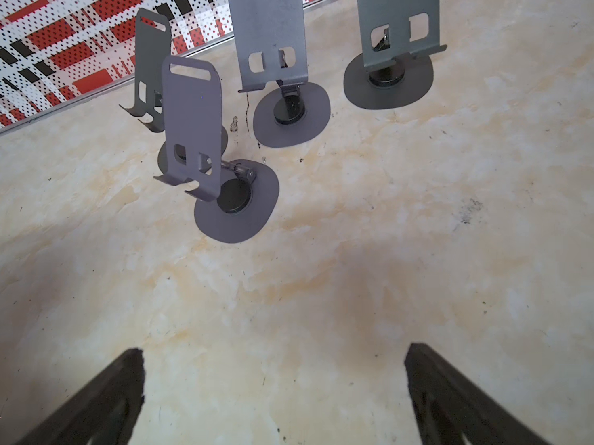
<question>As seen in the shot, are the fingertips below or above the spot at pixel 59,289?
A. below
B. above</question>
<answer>A</answer>
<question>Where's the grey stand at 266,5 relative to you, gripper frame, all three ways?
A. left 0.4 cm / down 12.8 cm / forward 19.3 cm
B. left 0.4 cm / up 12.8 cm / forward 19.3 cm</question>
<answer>B</answer>
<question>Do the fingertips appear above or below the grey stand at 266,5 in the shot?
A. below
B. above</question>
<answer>A</answer>
